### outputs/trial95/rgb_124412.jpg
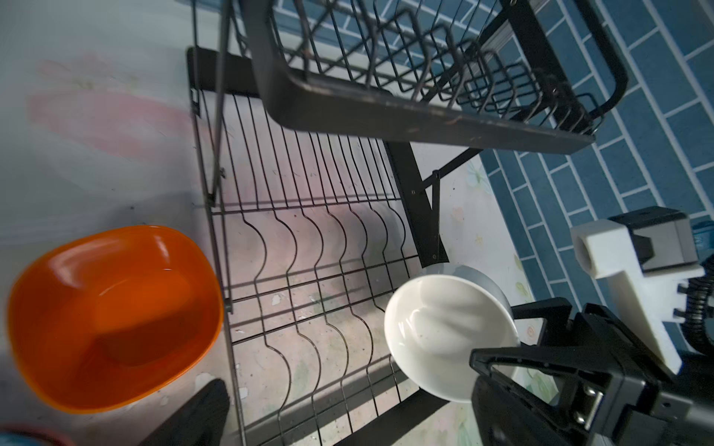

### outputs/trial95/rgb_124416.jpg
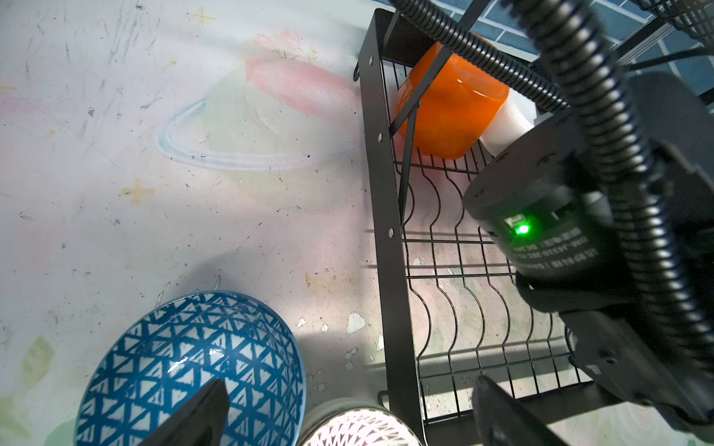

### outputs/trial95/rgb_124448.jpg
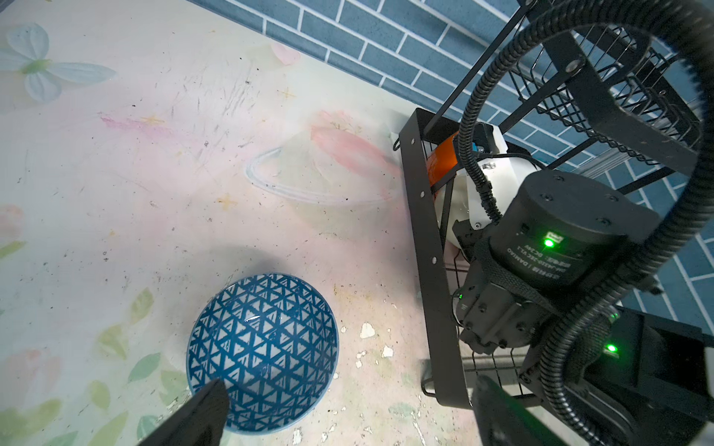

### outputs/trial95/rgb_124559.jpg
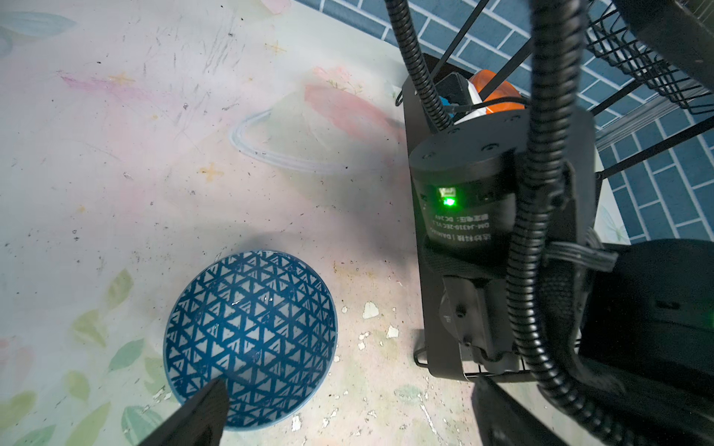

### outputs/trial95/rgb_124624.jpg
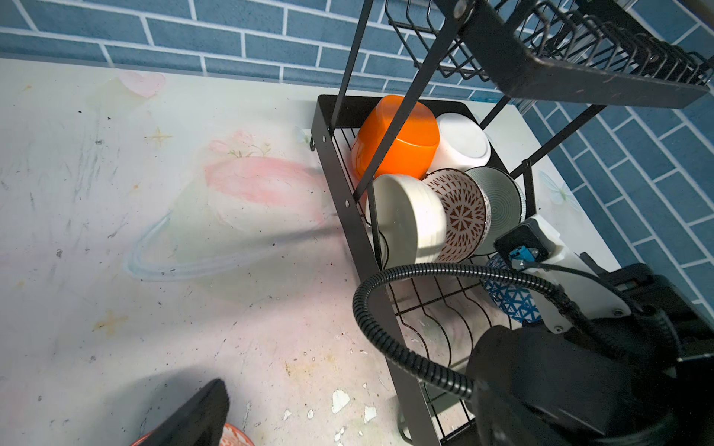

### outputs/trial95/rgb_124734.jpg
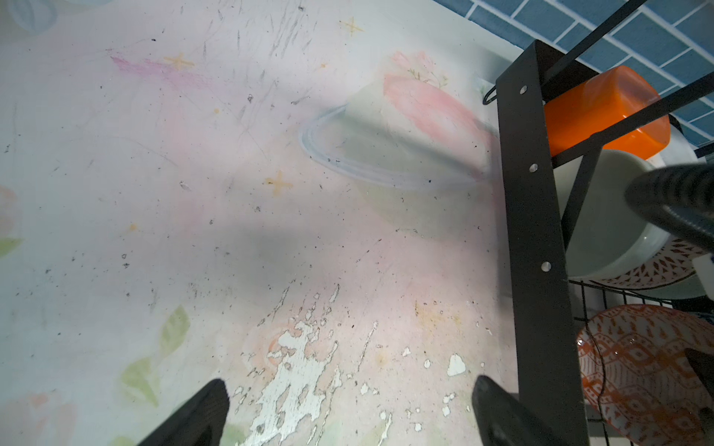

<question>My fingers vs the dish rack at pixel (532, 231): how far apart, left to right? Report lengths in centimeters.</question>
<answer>18.2 cm to the right.</answer>
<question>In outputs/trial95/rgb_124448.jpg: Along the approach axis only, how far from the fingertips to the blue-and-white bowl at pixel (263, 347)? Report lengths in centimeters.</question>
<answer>Roughly 11.2 cm.</answer>
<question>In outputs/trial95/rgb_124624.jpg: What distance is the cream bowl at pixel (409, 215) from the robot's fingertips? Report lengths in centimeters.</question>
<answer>Roughly 17.3 cm.</answer>
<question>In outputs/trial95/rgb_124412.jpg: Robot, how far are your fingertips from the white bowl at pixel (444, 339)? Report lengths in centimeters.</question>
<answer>Roughly 18.4 cm.</answer>
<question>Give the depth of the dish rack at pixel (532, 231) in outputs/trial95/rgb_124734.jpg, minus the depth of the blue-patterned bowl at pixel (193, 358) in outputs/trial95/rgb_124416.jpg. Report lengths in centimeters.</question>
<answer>6.3 cm.</answer>
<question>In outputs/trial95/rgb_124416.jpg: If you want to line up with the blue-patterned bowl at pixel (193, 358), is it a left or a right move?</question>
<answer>Left.</answer>
